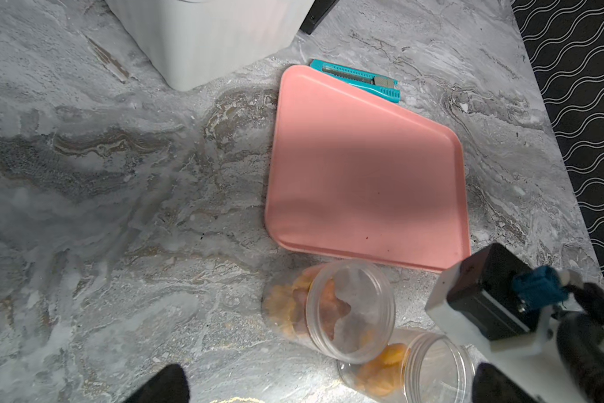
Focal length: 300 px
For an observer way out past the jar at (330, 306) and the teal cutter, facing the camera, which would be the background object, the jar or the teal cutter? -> the jar
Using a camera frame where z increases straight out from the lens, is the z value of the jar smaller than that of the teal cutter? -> yes
